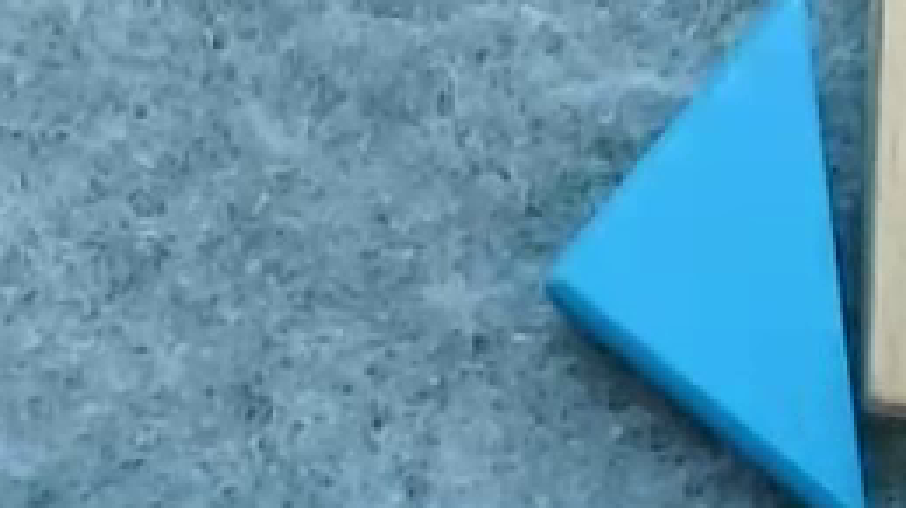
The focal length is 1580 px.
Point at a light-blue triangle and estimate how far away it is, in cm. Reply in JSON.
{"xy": [701, 275], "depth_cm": 12.7}
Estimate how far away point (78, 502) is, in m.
0.138
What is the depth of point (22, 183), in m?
0.141
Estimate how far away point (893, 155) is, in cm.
12.7
